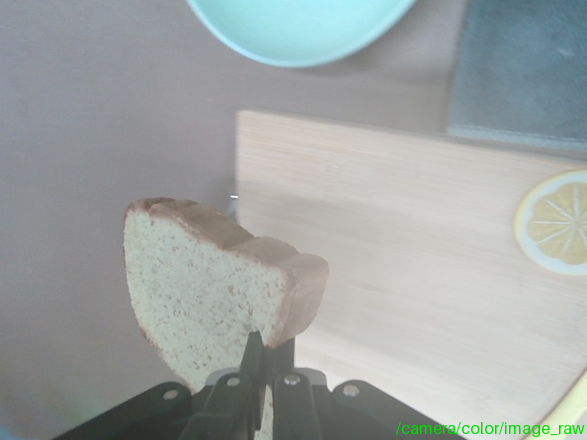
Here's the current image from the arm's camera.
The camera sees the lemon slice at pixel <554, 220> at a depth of 18.6 centimetres.
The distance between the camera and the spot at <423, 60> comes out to 19.1 centimetres.
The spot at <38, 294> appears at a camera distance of 47.1 centimetres.
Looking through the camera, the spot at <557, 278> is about 19.9 centimetres away.
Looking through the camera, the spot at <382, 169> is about 21.3 centimetres away.
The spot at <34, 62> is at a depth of 30.6 centimetres.
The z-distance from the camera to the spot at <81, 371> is 51.3 centimetres.
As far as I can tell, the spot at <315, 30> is 18.2 centimetres from the camera.
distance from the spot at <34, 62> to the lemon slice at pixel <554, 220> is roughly 40.7 centimetres
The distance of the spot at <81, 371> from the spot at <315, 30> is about 56.2 centimetres.
